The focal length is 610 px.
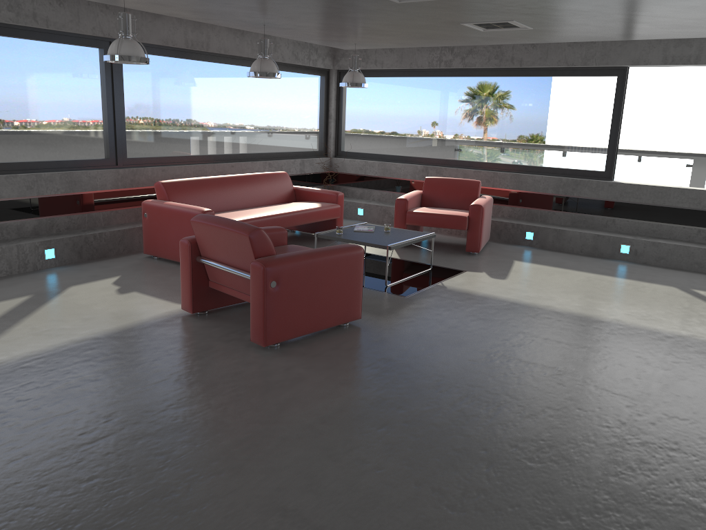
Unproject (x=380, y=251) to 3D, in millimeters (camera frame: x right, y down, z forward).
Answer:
(363, -175, 7943)

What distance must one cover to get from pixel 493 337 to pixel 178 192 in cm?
412

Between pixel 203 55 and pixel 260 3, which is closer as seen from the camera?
pixel 260 3

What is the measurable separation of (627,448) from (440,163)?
6975mm

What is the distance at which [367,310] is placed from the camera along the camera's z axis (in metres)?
5.51

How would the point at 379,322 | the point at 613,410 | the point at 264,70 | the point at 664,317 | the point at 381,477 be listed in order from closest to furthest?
the point at 381,477 < the point at 613,410 < the point at 379,322 < the point at 664,317 < the point at 264,70

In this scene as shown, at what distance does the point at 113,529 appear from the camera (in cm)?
252

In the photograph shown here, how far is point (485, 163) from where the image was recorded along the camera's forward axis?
368 inches

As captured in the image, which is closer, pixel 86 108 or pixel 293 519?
pixel 293 519

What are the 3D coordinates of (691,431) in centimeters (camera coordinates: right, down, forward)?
(195, 96, 352)

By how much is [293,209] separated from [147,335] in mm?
3357

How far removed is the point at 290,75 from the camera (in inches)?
387

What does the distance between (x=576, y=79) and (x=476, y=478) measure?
701 cm

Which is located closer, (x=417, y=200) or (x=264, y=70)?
(x=264, y=70)

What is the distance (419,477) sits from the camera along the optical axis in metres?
2.97

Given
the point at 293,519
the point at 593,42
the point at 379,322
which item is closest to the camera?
the point at 293,519

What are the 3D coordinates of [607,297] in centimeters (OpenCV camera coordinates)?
(259, 33, 623)

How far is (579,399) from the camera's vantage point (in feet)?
12.7

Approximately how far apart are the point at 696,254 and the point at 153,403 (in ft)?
22.0

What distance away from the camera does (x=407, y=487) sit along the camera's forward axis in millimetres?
2884

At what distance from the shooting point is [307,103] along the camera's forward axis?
33.7ft

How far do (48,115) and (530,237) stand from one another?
247 inches

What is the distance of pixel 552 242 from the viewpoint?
27.8ft
